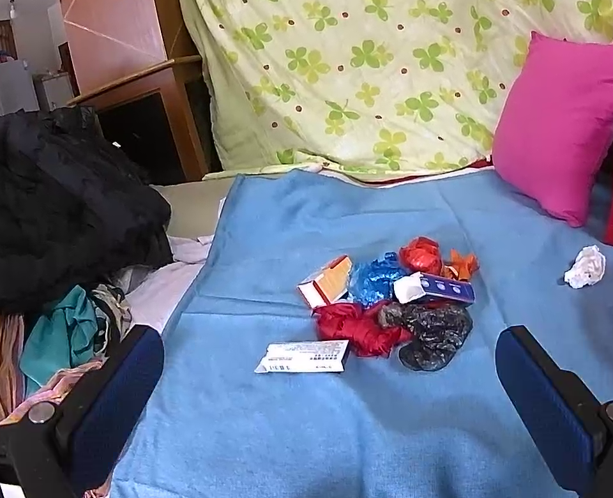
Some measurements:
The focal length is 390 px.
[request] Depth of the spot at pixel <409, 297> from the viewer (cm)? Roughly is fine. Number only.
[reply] 49
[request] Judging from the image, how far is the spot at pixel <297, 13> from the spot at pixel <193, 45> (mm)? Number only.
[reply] 375
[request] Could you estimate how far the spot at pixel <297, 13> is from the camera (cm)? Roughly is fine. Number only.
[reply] 107
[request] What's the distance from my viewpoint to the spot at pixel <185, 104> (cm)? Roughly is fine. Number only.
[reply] 111
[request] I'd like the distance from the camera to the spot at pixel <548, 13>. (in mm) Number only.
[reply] 677
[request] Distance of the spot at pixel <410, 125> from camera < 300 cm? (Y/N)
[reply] Y.
